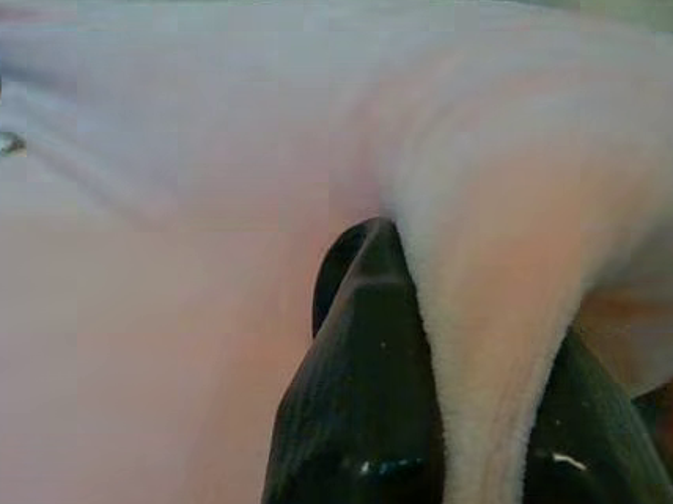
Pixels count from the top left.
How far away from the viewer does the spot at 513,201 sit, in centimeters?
Somewhere near 7 cm.
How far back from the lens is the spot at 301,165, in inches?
About 5 in from the camera.
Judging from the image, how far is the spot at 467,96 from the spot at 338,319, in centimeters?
The distance is about 4 cm.
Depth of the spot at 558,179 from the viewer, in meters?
Depth: 0.07 m.
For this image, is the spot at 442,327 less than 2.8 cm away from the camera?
no
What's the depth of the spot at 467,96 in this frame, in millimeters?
Around 90 mm.
